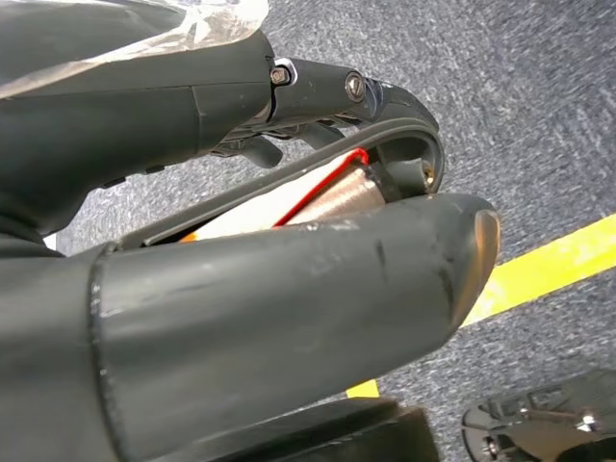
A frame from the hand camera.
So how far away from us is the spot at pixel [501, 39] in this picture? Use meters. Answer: Roughly 0.524 m.
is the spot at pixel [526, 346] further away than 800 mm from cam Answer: No.
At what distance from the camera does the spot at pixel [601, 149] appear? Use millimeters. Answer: Looks like 433 mm.
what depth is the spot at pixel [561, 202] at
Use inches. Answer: Close to 17.6 in.
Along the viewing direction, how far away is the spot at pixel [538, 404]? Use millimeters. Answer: That's 415 mm.
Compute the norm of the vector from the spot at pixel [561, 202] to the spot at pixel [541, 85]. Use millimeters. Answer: Approximately 148 mm.
